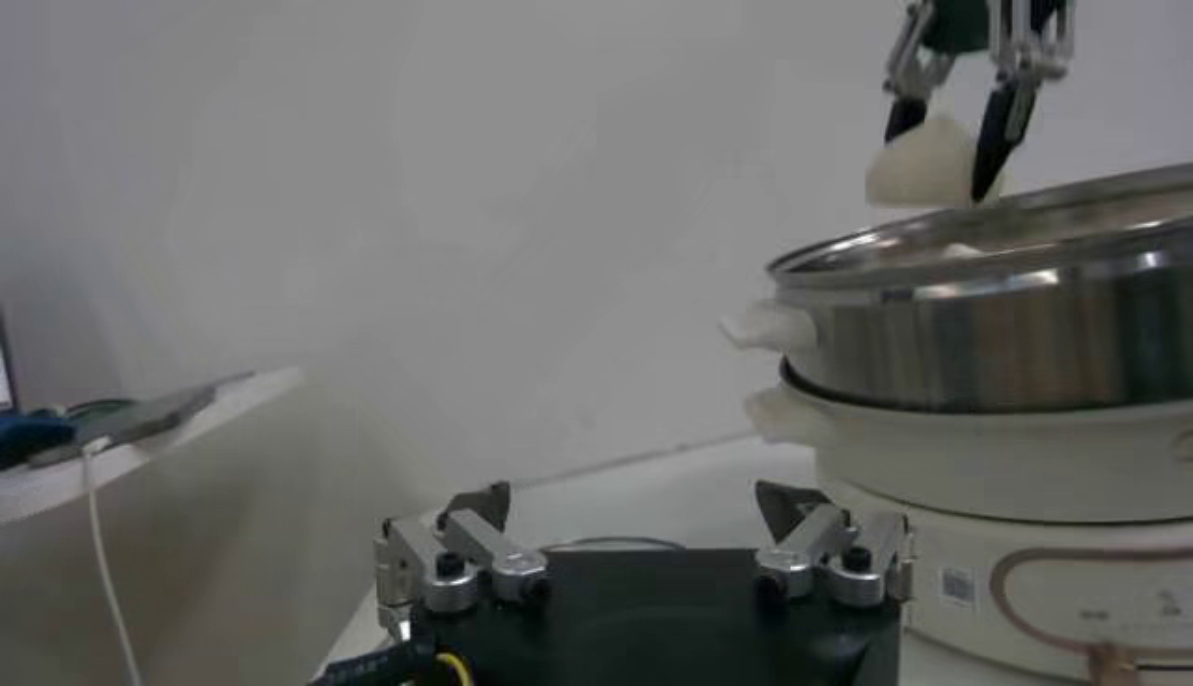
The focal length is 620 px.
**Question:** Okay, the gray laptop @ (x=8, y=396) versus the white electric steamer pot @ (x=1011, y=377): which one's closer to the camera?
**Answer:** the white electric steamer pot

